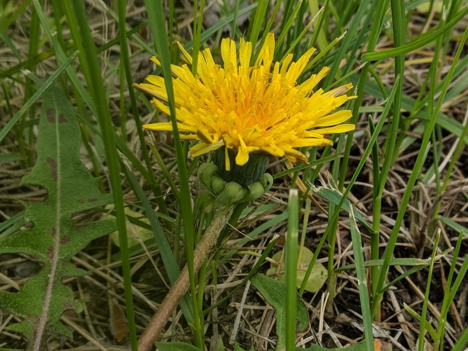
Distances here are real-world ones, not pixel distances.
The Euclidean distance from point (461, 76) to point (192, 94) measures 9.7 centimetres.
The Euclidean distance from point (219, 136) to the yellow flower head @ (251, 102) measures 0.9 centimetres.
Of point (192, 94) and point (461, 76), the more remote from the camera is point (461, 76).
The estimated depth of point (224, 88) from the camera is 18.4 centimetres.
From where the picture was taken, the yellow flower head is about 18.4 centimetres away.
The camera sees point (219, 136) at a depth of 18.0 centimetres.
